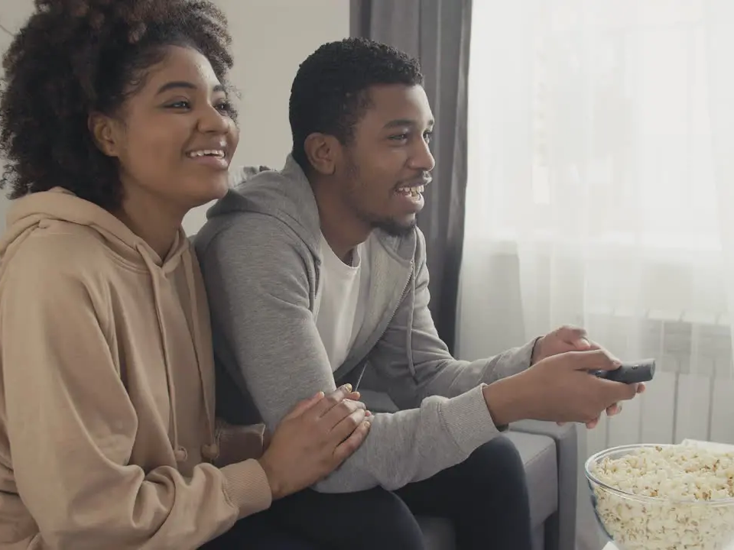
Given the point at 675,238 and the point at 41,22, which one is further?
the point at 675,238

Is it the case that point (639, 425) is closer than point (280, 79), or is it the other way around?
point (639, 425)

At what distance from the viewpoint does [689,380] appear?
2242 mm

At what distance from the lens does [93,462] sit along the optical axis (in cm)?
98

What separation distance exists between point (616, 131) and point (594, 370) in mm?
1211

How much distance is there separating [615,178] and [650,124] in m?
0.16

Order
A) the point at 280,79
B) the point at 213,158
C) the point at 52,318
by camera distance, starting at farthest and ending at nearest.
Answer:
the point at 280,79 > the point at 213,158 > the point at 52,318

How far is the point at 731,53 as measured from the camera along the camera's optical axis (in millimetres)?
2072

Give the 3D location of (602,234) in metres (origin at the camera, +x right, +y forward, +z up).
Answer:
(0.64, 2.29, 0.11)

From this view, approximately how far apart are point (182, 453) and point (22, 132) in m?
0.50

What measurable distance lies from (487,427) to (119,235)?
0.56m

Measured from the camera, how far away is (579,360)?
3.86ft

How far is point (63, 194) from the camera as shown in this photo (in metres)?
1.10

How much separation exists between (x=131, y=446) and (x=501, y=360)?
74cm

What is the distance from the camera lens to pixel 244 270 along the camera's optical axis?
124 centimetres

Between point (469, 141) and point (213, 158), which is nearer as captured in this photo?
point (213, 158)

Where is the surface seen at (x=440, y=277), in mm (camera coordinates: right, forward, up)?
(219, 2504, -8)

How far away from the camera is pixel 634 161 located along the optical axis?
7.28ft

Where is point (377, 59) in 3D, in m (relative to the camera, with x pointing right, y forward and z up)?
(0.02, 1.44, 0.37)

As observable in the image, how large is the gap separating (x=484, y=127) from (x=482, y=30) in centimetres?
28

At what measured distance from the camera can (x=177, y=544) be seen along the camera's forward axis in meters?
1.04

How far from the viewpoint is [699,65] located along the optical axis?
2.13m

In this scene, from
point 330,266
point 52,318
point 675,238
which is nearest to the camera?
point 52,318
